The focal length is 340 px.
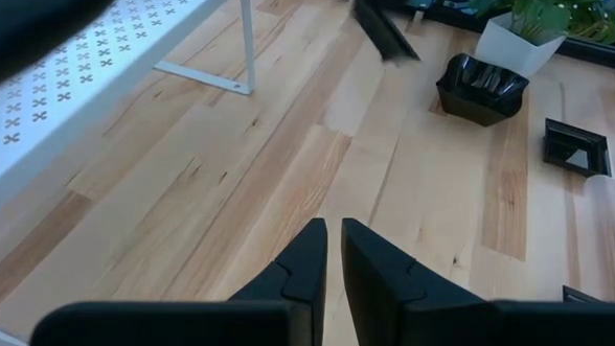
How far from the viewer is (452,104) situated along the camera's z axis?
1.246 ft

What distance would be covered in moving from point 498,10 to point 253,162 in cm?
41.5

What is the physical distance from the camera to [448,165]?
0.344 meters

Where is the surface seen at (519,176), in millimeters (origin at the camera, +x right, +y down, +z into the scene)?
(214, 3, 342)

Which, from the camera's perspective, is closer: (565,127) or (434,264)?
(434,264)

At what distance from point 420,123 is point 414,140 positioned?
0.028 m

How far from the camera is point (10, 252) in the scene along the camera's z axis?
25.6 centimetres

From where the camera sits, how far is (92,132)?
338mm

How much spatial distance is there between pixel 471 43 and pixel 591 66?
0.171 meters

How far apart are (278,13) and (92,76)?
0.385 m

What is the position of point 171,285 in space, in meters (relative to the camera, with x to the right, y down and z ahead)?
(-0.102, 0.084, 0.250)

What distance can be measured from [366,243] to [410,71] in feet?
1.323

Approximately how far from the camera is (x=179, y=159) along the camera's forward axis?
12.75 inches

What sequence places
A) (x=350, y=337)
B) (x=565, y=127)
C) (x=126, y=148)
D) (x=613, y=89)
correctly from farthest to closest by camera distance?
1. (x=613, y=89)
2. (x=565, y=127)
3. (x=126, y=148)
4. (x=350, y=337)

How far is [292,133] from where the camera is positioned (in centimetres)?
35.6

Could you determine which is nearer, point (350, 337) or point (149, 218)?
point (350, 337)

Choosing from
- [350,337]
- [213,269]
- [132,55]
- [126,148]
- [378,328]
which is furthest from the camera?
[126,148]

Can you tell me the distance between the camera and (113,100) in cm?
18.6

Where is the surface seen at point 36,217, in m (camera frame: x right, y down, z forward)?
(-0.225, 0.037, 0.275)

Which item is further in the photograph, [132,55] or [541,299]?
[541,299]

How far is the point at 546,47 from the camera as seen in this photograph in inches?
15.31

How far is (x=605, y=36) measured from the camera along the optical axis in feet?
1.297

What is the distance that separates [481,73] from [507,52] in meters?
0.035
